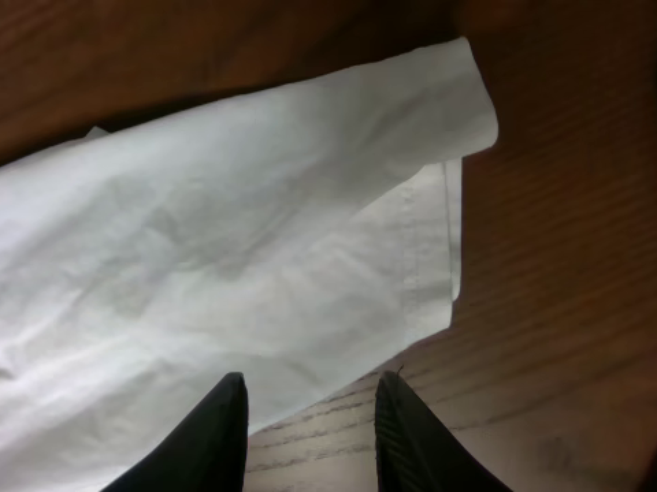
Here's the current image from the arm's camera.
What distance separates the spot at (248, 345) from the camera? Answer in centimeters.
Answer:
around 21.1 cm
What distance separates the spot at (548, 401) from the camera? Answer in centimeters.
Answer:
around 20.2 cm
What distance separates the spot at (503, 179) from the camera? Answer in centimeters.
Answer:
around 18.9 cm
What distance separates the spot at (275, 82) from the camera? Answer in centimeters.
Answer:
around 19.2 cm
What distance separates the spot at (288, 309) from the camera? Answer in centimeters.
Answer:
around 20.7 cm
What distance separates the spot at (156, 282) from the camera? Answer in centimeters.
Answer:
around 21.0 cm
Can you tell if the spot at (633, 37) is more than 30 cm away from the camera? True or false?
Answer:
false
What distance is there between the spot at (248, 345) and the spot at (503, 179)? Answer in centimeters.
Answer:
around 13.7 cm
